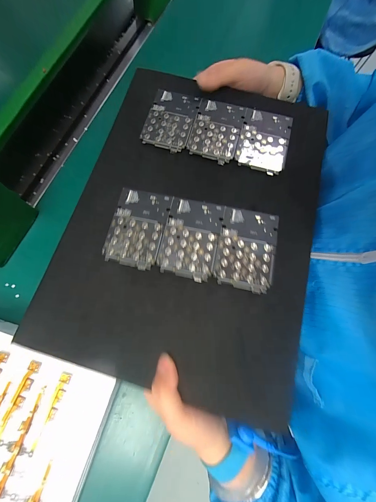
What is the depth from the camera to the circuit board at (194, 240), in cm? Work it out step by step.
Edge pixels: (197, 201), (182, 276)
Physical size across the view ≈ 7.7 cm
Apparent size = √((197 - 182)² + (276 - 201)²) = 76 px
Focal length ≈ 220 px
Depth = focal length × physical size / apparent size = 220 × 7.7 / 76 = 22.3 cm
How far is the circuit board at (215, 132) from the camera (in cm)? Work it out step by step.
Edge pixels: (223, 102), (208, 158)
Physical size across the view ≈ 6.7 cm
Apparent size = √((223 - 208)² + (158 - 102)²) = 58 px
Depth = focal length × physical size / apparent size = 220 × 6.7 / 58 = 25.4 cm
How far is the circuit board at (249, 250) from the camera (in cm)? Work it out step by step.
Edge pixels: (253, 211), (240, 289)
Physical size across the view ≈ 7.7 cm
Apparent size = √((253 - 240)² + (289 - 211)²) = 79 px
Depth = focal length × physical size / apparent size = 220 × 7.7 / 79 = 21.4 cm
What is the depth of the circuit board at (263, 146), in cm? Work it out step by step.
Edge pixels: (270, 112), (257, 170)
Physical size across the view ≈ 6.7 cm
Apparent size = √((270 - 257)² + (170 - 112)²) = 59 px
Depth = focal length × physical size / apparent size = 220 × 6.7 / 59 = 25.0 cm
